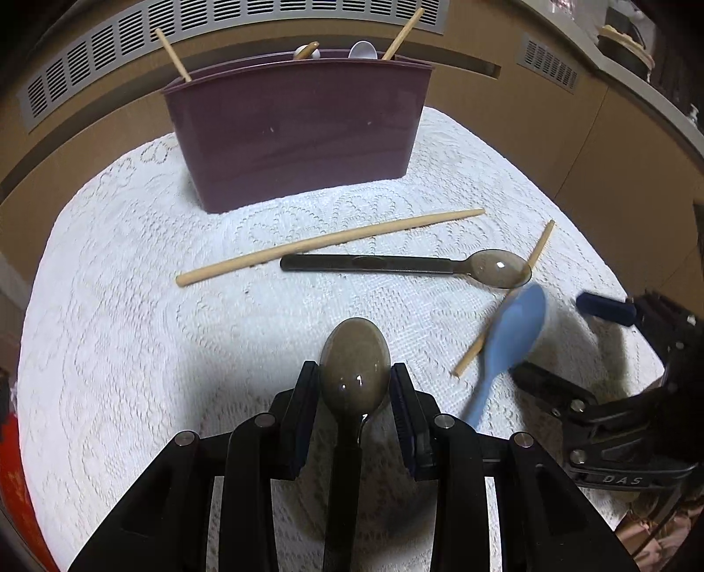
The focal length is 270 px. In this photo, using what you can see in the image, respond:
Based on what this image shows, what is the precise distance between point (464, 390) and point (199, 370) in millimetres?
137

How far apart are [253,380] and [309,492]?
60mm

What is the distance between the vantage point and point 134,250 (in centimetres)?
15.8

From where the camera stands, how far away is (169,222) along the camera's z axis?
17.4 centimetres

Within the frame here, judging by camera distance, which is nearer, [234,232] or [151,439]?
[151,439]

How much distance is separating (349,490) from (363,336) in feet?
0.224

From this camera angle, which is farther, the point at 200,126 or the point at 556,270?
the point at 556,270

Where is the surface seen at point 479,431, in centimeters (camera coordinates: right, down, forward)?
(6.4, 6.7, 11.4)

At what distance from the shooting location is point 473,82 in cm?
32.3

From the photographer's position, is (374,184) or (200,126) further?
(374,184)

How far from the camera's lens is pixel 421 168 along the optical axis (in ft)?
0.765

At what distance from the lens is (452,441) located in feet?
0.221

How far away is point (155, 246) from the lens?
0.527 ft

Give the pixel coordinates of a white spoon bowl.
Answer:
[362,49]

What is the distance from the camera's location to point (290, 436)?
7.4cm

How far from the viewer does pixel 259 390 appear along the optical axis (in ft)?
0.391

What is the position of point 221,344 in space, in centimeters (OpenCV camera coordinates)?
(-6.9, 2.4, 12.9)

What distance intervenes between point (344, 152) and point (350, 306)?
0.386ft
